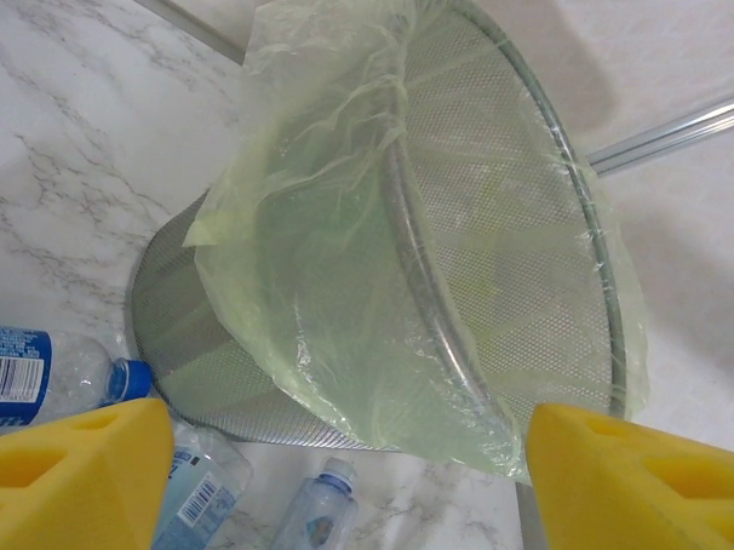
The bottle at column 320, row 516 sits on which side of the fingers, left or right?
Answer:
Left
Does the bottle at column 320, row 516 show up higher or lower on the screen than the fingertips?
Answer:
Lower
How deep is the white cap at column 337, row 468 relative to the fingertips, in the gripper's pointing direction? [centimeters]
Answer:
~24.2 cm
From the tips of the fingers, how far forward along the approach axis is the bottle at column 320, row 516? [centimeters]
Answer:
~20.5 cm
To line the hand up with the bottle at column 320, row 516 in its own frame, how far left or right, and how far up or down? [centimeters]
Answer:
Left by 2.8 cm, down by 33.9 cm
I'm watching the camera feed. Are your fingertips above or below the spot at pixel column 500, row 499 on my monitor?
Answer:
Above
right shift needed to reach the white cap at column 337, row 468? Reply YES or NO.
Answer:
NO
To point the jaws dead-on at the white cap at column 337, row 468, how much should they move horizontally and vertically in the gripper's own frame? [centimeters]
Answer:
Left by 1.3 cm, down by 31.7 cm
